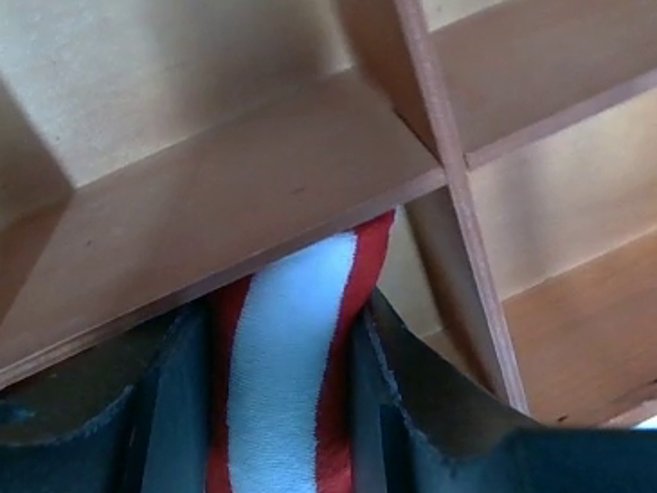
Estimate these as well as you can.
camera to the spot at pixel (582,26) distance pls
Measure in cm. 13.0
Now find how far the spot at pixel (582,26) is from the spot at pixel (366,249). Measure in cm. 5.9
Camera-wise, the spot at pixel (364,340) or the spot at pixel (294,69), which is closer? spot at pixel (364,340)
